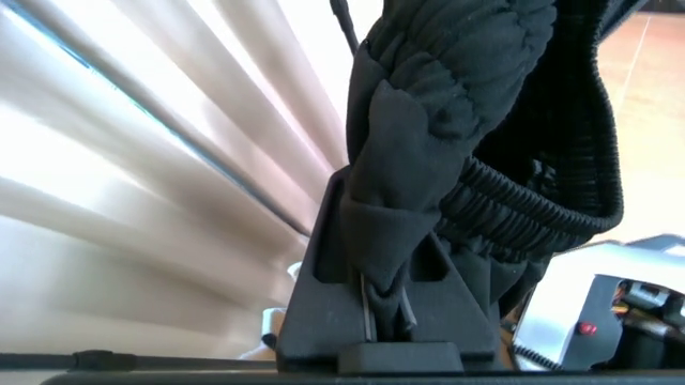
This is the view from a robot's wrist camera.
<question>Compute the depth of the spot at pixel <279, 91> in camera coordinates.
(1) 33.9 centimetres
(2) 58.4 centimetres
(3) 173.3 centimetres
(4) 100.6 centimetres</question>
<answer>(4)</answer>
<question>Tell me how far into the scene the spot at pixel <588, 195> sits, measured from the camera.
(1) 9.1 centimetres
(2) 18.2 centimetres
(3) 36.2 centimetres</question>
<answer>(2)</answer>
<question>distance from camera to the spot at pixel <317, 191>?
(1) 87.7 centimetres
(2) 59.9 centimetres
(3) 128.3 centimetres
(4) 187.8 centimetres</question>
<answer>(3)</answer>
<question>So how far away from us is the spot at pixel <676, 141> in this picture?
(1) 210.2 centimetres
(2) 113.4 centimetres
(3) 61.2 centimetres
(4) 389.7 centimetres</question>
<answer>(2)</answer>
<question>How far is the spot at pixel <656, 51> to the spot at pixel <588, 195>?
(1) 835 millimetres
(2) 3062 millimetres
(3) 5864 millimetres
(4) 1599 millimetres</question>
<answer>(4)</answer>
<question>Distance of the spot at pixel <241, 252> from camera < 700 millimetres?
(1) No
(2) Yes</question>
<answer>(1)</answer>
